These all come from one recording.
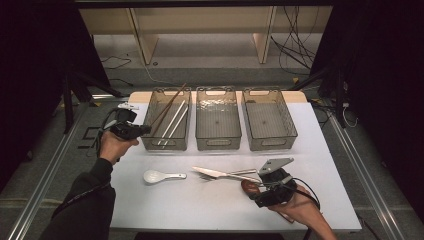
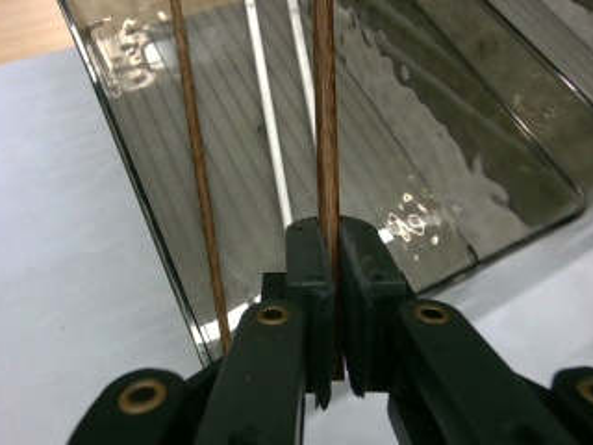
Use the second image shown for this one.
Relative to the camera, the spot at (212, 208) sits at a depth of 21.8 centimetres.
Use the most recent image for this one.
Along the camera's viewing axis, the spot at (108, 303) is 19.7 centimetres out.
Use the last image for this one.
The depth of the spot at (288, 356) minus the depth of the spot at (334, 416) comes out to -12.5 centimetres.
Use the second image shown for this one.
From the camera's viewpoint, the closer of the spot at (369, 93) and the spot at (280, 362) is the spot at (280, 362).
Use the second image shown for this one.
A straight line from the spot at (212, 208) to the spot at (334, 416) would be 12.0 centimetres long.
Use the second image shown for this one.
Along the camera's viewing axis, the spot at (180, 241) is 20.9 centimetres out.
